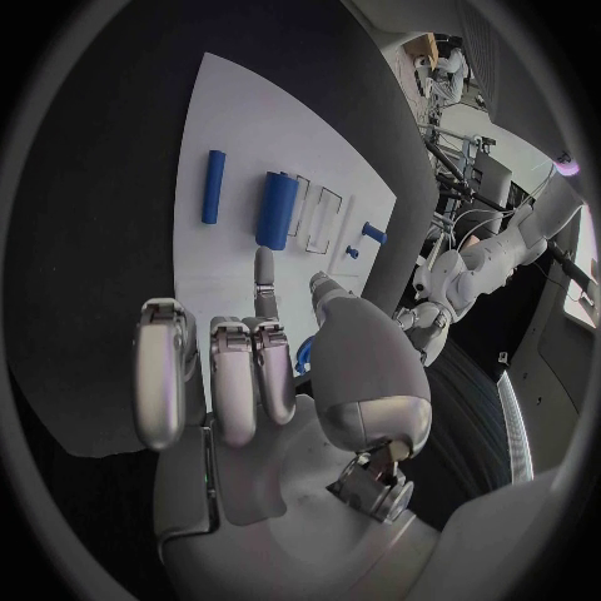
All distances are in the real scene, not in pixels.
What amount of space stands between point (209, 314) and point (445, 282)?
433 mm

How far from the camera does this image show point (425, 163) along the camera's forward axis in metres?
0.34

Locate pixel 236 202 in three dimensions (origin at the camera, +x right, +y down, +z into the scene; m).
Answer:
(-0.060, -0.077, 0.149)

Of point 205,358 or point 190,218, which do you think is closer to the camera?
point 190,218

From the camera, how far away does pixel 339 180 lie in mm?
208

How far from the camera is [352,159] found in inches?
7.98

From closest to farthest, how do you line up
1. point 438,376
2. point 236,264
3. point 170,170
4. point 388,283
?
point 170,170 → point 236,264 → point 388,283 → point 438,376

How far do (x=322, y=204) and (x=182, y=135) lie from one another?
6.19 inches

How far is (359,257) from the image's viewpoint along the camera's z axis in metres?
0.31

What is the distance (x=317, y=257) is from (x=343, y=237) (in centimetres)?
5.2

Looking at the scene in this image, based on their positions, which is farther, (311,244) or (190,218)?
(311,244)

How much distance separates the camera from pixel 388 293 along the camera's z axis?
1.766 feet

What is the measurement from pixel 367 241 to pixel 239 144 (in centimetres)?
26.3

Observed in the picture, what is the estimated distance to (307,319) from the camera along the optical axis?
30.0 centimetres

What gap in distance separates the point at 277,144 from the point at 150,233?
14.0 cm

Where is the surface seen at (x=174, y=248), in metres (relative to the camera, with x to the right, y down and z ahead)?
(-0.114, -0.039, 0.131)

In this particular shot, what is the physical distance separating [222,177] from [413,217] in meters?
0.53

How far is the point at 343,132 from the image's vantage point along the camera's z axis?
0.581ft

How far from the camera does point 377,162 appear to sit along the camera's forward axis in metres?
0.24

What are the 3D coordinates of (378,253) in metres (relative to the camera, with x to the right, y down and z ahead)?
(0.195, -0.090, 0.370)

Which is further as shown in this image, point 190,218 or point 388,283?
point 388,283

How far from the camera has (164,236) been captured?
0.405ft

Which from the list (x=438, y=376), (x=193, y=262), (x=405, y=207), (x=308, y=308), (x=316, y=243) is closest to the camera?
(x=193, y=262)
